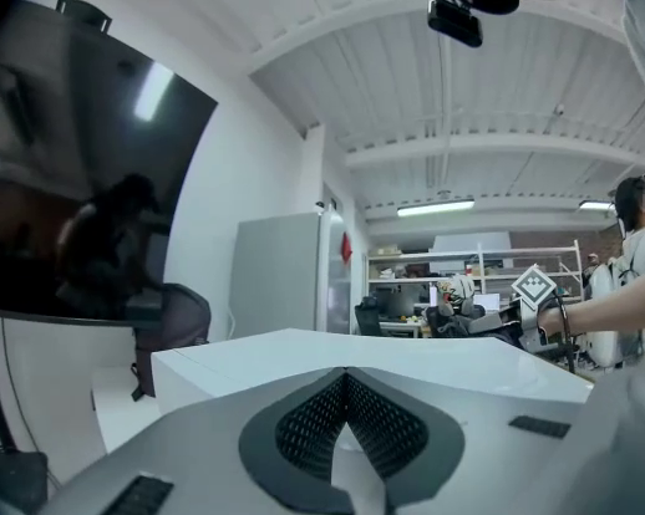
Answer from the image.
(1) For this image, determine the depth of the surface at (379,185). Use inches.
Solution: 115.0 inches
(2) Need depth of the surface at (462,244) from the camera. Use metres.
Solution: 3.473 metres
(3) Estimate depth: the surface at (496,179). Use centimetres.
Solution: 214.3 centimetres
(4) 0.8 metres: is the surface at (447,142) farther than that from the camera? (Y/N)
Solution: Y
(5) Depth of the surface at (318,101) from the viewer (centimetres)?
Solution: 157.5 centimetres
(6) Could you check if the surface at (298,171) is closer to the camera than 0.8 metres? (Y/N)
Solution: N
